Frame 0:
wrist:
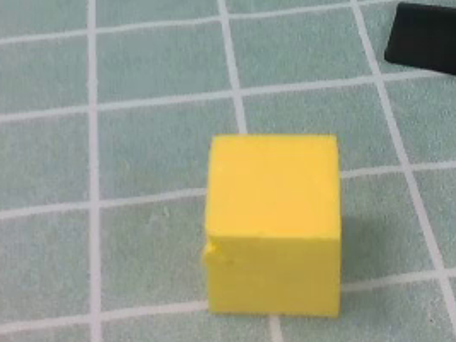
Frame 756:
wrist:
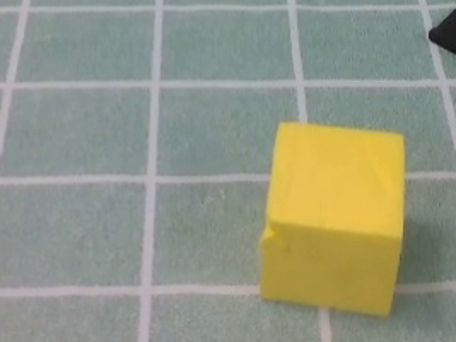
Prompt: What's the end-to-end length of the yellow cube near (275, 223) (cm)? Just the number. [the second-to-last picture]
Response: 4.8

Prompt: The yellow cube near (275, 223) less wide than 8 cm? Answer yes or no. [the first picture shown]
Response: yes

